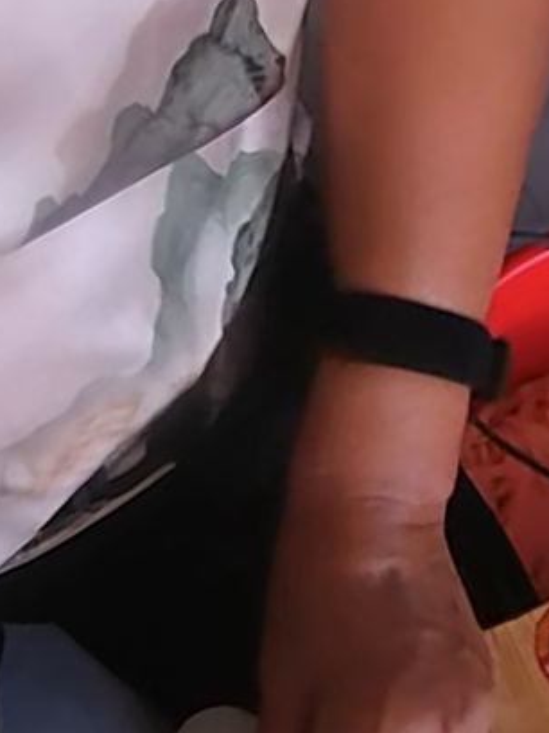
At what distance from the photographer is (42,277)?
0.849 feet

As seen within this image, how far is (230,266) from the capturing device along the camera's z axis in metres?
0.32

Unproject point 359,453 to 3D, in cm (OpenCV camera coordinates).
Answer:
(2.7, 2.8, 31.6)

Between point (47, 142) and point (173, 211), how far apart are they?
0.08 meters

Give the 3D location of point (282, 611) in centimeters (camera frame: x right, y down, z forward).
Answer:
(0.3, 8.2, 32.8)

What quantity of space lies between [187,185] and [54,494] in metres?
0.10

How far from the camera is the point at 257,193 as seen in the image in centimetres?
33.5

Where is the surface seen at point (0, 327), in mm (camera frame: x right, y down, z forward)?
(-68, -9, 256)

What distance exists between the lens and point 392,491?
1.044 feet

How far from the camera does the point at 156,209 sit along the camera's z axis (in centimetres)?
28.8

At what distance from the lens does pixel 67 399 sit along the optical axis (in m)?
0.28

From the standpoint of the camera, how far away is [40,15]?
19.7 centimetres

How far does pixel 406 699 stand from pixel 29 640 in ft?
0.75

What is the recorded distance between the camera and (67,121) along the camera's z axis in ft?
0.71

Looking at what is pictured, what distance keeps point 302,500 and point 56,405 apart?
3.46 inches

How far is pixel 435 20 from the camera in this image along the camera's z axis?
0.30 metres
